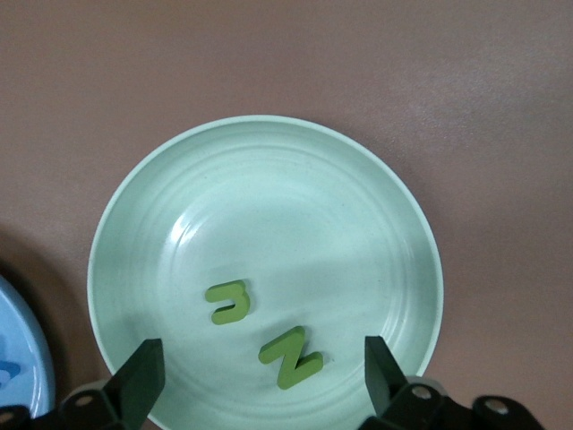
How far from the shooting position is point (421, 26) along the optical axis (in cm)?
19.9

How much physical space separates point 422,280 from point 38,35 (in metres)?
0.27

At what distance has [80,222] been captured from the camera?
22.2 centimetres

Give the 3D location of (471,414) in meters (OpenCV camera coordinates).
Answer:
(0.053, 0.058, 0.100)

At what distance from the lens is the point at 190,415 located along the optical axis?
210 mm

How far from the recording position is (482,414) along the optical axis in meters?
0.09

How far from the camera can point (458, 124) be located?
0.666 feet

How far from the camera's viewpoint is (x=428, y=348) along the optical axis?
0.620 ft

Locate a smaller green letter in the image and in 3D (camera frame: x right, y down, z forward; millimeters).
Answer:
(241, 303), at (-28, 53, 210)

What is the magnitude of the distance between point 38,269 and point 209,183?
0.434ft

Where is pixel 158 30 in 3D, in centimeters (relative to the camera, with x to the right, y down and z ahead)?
(-7.9, -11.3, 20.7)

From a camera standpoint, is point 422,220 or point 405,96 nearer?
point 422,220

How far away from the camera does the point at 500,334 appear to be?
214 mm

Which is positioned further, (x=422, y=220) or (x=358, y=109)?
(x=358, y=109)

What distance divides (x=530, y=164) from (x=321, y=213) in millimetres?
127

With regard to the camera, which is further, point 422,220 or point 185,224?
point 185,224

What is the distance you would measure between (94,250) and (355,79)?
18.0cm

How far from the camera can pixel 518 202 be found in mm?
205
